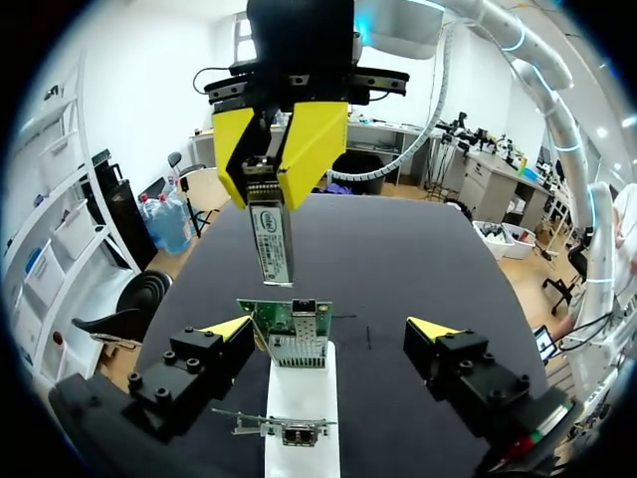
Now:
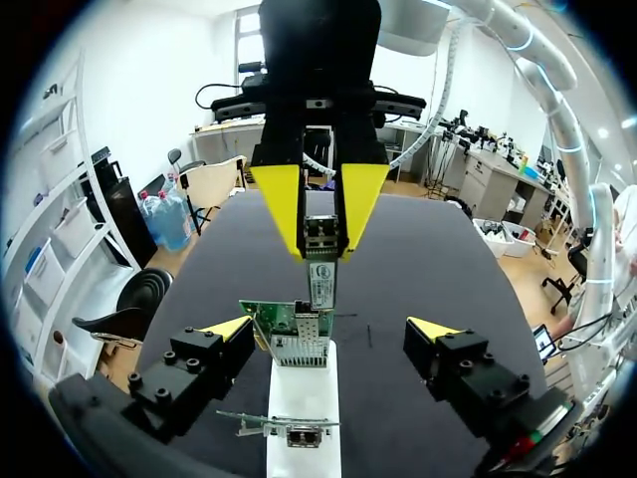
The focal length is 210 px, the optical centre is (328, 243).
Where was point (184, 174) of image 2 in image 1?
[184, 177]
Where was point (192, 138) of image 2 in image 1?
[192, 142]
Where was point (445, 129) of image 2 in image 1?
[444, 132]
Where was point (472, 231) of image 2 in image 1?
[472, 233]
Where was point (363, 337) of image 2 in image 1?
[362, 337]
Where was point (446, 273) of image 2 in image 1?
[445, 274]
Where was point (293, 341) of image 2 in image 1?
[291, 340]
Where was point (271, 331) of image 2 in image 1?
[269, 330]
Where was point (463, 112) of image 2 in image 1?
[462, 114]
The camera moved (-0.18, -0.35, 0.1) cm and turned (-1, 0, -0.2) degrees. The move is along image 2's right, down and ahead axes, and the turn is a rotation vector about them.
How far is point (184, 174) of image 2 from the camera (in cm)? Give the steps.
Match in image 1: (184, 177)
Lens distortion: too large to triangulate
Estimated depth ≈ 98.9 cm
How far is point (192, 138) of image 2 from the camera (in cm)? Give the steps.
Match in image 1: (192, 142)
Lens distortion: too large to triangulate
Estimated depth ≈ 200.7 cm
